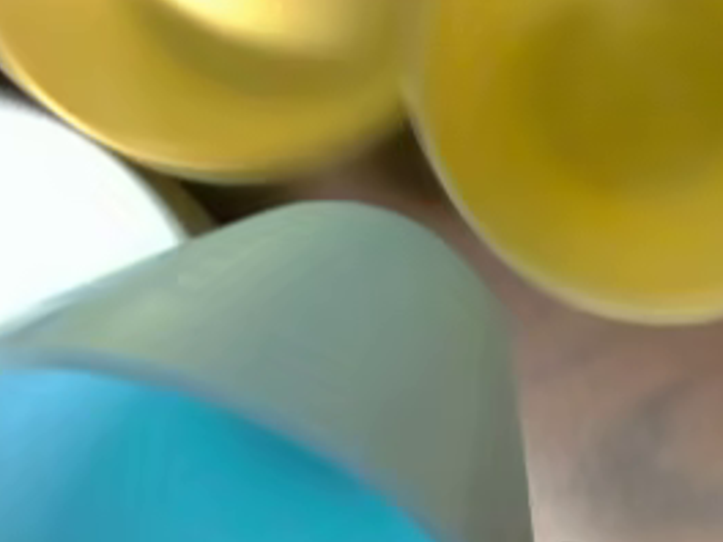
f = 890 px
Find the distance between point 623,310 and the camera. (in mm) Roughly 134 millimetres
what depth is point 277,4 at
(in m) Roughly 0.23 metres
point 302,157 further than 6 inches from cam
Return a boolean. True
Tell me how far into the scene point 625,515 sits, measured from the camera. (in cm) Roughly 23 centimetres
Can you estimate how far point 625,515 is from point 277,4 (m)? Roughly 0.16 metres
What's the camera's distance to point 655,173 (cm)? Roughly 21 centimetres
